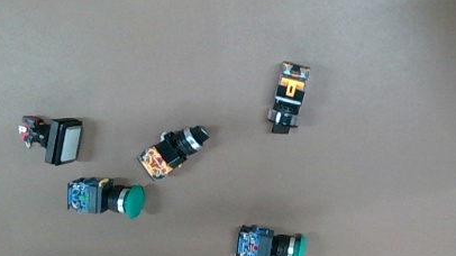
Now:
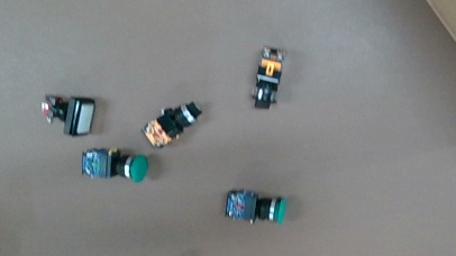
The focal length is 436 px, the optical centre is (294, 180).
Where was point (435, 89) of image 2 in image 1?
out of view
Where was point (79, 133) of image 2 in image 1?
[63, 160]
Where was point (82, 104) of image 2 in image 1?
[67, 128]
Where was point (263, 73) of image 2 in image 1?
[283, 94]
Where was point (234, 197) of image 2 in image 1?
[246, 235]
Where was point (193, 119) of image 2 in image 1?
[199, 146]
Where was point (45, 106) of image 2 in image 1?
[23, 129]
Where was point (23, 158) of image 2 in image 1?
out of view
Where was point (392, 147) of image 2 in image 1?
[430, 178]
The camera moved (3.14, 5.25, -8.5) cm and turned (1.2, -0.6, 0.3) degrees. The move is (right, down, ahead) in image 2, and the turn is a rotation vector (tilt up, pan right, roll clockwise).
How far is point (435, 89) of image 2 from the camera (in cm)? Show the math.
Match in image 1: out of view, so can't triangulate
Depth by eye ≈ 57.3 cm
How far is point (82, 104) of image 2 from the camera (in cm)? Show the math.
Match in image 1: (67, 128)
Lens distortion: small
With the camera's turn undone = (67, 128) rotated by (-1.2, 0.6, -0.3) degrees = (73, 139)
Disparity in y = 139 − 104 = 35 px
Pixels from centre = 139 − 180 = -41 px
Depth = (focal length × move down − pixels from centre × move ahead) ÷ disparity = (436 × 5.25 − (-41) × (-8.5)) ÷ 35 = (2289 − 348.5) ÷ 35 = 1940.5 ÷ 35 = 55.4 cm
